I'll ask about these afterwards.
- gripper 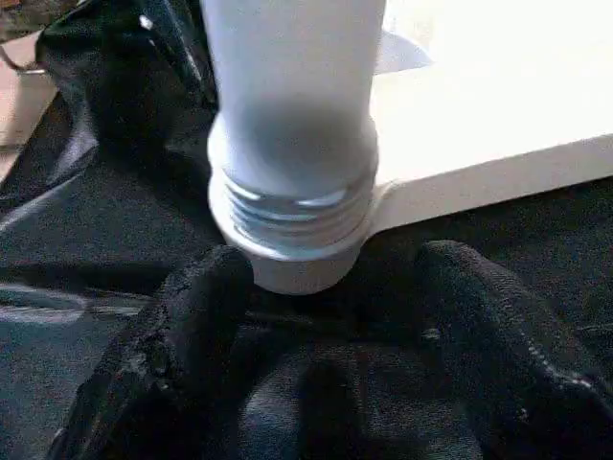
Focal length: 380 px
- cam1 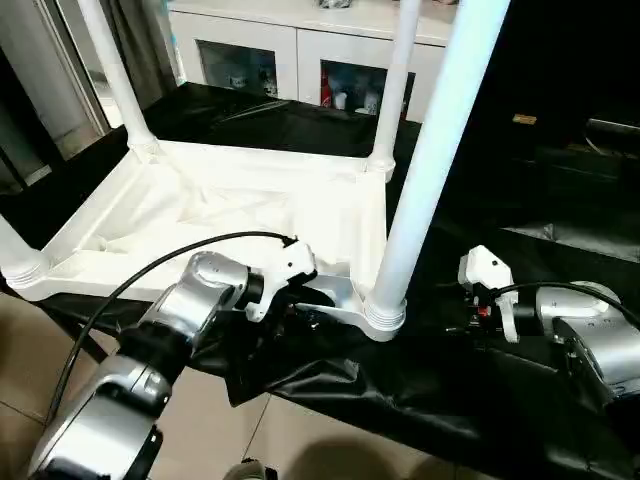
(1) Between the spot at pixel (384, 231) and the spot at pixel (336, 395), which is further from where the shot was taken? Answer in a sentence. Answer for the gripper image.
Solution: For the spot at pixel (336, 395) versus the spot at pixel (384, 231), the deeper object is the spot at pixel (384, 231).
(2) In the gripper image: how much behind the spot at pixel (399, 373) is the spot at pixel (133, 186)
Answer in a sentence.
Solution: Behind the spot at pixel (399, 373), at a greater camera distance, sits the spot at pixel (133, 186), by 39 mm.
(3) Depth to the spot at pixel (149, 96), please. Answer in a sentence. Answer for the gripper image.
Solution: Relative to the camera, the spot at pixel (149, 96) sits at a depth of 192 mm.
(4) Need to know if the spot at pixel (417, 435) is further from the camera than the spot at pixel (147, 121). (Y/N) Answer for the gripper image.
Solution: N
